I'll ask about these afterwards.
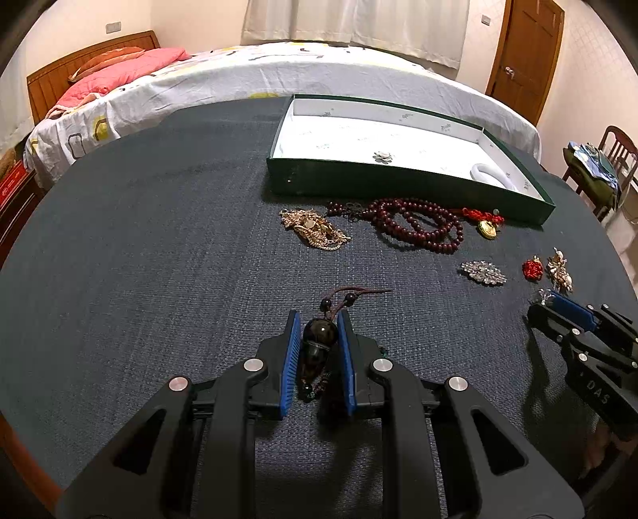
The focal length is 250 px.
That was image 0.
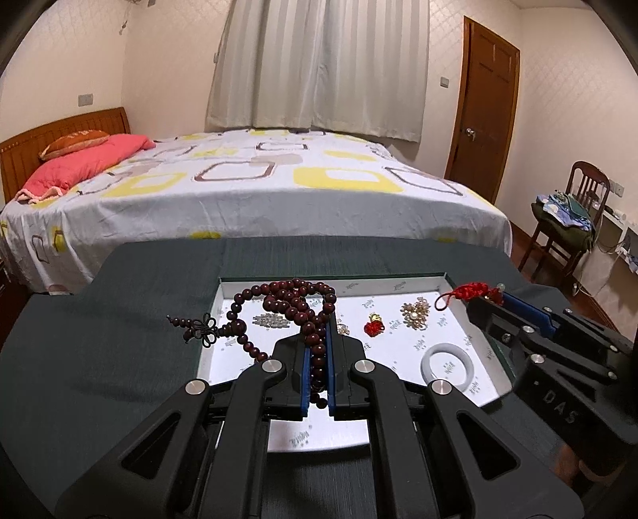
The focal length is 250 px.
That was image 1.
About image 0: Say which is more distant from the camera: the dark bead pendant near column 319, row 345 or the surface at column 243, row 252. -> The surface at column 243, row 252 is the farther one.
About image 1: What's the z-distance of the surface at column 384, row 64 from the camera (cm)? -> Its depth is about 136.0 cm.
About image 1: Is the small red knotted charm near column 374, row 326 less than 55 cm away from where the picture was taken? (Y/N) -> Y
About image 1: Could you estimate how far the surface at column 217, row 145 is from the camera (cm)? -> The surface at column 217, row 145 sits about 105.6 cm away.
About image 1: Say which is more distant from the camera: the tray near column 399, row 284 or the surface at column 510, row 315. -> The tray near column 399, row 284, by depth.
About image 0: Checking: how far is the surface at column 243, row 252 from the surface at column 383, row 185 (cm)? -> ~11.9 cm
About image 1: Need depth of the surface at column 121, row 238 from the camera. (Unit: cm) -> Approximately 45.7 cm.
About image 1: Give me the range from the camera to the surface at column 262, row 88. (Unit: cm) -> Maybe 139.5 cm.
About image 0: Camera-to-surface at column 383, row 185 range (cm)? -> Around 18.7 cm.
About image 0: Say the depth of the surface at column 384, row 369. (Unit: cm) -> That's 7.4 cm.
